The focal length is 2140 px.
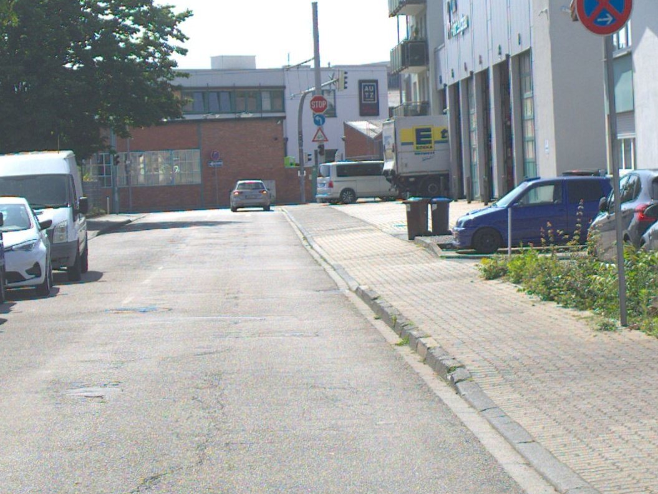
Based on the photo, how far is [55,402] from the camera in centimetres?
1534

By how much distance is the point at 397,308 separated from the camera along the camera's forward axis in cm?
2495

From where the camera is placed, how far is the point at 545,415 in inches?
547

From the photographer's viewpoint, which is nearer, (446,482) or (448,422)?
(446,482)

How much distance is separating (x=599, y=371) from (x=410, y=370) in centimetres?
201

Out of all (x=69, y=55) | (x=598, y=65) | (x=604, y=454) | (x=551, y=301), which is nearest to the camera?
(x=604, y=454)

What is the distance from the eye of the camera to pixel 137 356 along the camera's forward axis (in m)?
19.1

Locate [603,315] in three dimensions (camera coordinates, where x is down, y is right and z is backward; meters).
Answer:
(0.64, 2.62, -20.45)

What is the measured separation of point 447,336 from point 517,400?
14.6 feet

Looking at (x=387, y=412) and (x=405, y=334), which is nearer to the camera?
(x=387, y=412)

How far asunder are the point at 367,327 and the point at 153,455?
34.8 feet

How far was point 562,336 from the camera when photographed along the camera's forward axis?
18.8 m

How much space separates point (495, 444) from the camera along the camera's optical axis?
12.7m

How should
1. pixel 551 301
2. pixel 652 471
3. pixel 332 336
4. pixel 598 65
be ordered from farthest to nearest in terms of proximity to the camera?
pixel 598 65 → pixel 551 301 → pixel 332 336 → pixel 652 471

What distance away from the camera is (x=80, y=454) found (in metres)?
12.3

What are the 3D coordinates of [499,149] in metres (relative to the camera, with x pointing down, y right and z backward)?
(-3.57, 6.31, -79.05)

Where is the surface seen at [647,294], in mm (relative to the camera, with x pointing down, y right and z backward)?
(443, 2983, -20114)

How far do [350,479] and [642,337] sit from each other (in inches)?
296

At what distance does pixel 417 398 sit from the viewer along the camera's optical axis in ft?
50.3

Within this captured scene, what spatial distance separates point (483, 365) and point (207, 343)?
4.56 meters

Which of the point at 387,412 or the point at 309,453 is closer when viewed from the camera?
the point at 309,453

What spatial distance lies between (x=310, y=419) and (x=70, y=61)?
6568cm

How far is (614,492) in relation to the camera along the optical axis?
10512mm
